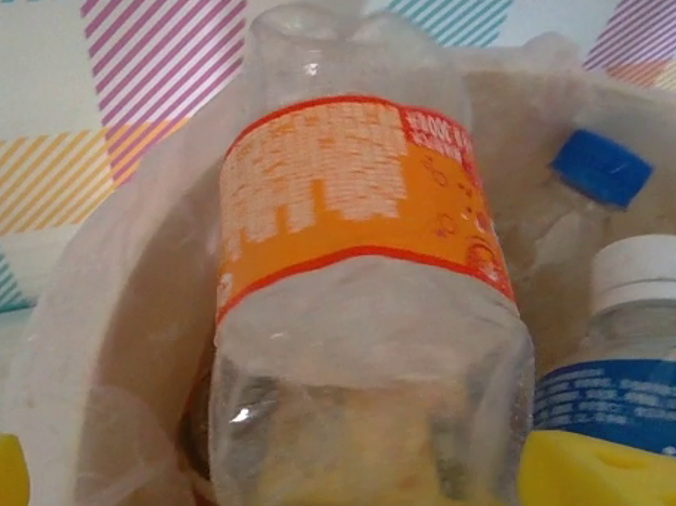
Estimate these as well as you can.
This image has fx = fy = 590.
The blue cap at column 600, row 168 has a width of 30 mm.
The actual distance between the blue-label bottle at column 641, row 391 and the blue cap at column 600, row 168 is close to 99 mm.
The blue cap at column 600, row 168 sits 203 mm from the camera.
